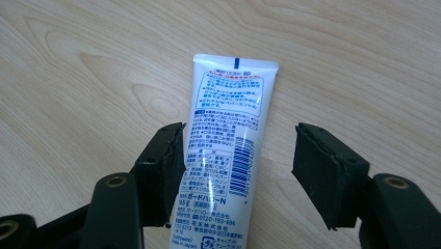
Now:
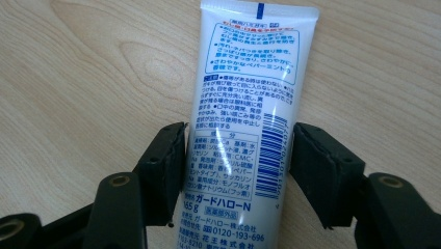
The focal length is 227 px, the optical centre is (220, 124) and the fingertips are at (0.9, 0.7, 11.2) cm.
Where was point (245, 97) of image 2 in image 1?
[223, 126]
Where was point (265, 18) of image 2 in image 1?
[241, 68]
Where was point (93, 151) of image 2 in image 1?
[108, 168]
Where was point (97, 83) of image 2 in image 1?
[113, 115]
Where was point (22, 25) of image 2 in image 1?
[57, 72]
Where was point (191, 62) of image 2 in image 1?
[186, 100]
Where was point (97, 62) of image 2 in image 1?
[114, 99]
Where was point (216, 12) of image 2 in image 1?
[205, 64]
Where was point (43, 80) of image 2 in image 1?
[71, 113]
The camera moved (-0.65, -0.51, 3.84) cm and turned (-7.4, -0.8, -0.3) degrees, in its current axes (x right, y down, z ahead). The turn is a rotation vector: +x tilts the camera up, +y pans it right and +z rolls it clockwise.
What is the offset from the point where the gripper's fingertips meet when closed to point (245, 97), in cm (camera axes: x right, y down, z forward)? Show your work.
Match in image 1: (223, 126)
Lens distortion: small
Corrected for the turn = (223, 126) rotated by (7.4, 0.8, 0.3) degrees = (226, 97)
Parallax in x = 226 − 245 = -19 px
Pixels from centre = 226 − 220 = 6 px
Depth = (focal length × move right − pixels from centre × move ahead) / parallax = (227 × (-0.65) − 6 × 3.84) / (-19) = (-147.55 − 23.04) / (-19) = -170.59 / (-19) = 9.0 cm
Right of the camera = (x − centre x) × depth / focal length = (245 − 220) × 9.0 / 227 = 1.0 cm
Down from the camera = (y − centre y) × depth / focal length = (97 − 124) × 9.0 / 227 = -1.1 cm
Offset = (right, down, depth) − fingertips = (1.0, -1.1, 9.0) − (0.9, 0.7, 11.2) = (0.1, -1.8, -2.2) cm
If I closed now, would that point be between the fingertips? no
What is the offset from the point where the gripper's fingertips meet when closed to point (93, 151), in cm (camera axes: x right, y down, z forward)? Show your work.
Match in image 1: (108, 168)
Lens distortion: small
Corrected for the turn = (108, 168) rotated by (7.4, 0.8, 0.3) degrees = (114, 137)
Parallax in x = 114 − 93 = 21 px
Pixels from centre = 114 − 220 = -106 px
Depth = (focal length × move right − pixels from centre × move ahead) / parallax = (227 × (-0.65) − (-106) × 3.84) / 21 = (-147.55 − (-407.04)) / 21 = 259.49 / 21 = 12.4 cm
Right of the camera = (x − centre x) × depth / focal length = (93 − 220) × 12.4 / 227 = -6.9 cm
Down from the camera = (y − centre y) × depth / focal length = (151 − 124) × 12.4 / 227 = 1.5 cm
Offset = (right, down, depth) − fingertips = (-6.9, 1.5, 12.4) − (0.9, 0.7, 11.2) = (-7.8, 0.8, 1.2) cm
If I closed now, would that point be between the fingertips? no
